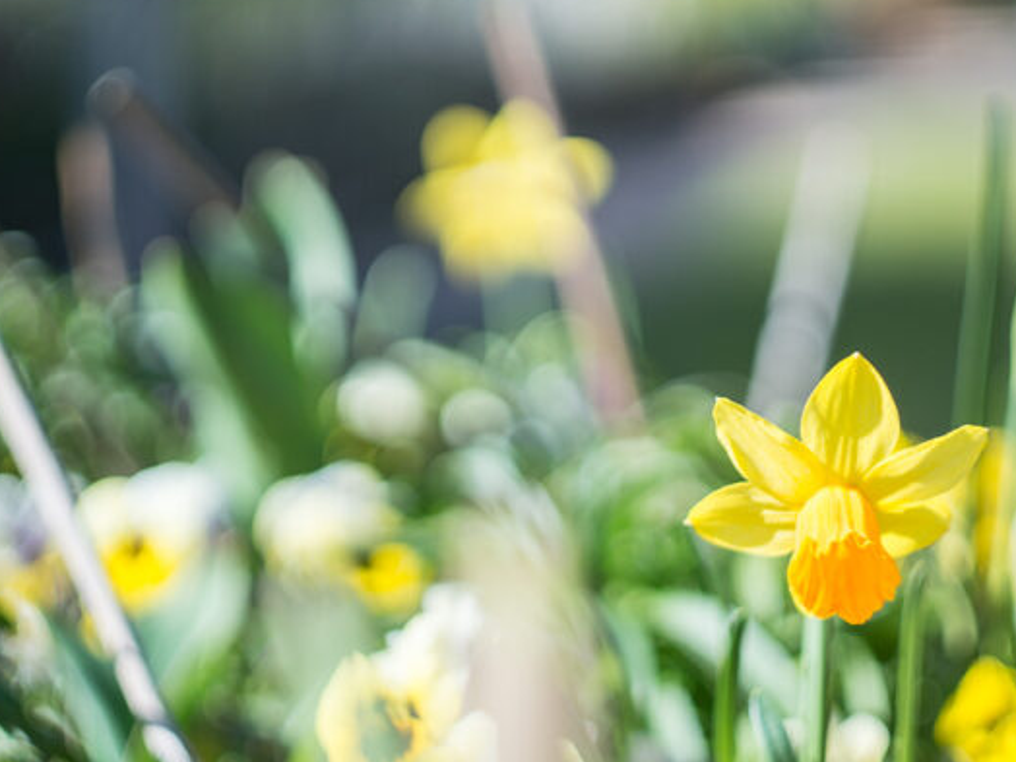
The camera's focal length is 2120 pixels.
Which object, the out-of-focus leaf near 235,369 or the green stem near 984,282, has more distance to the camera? the out-of-focus leaf
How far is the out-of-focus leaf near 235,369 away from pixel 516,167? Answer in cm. 17.0 centimetres
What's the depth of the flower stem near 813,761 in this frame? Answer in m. 0.416 metres
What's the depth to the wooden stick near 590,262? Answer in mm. 778 millimetres
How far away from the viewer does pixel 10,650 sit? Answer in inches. 22.6 inches
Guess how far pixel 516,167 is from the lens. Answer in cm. 80.2 centimetres
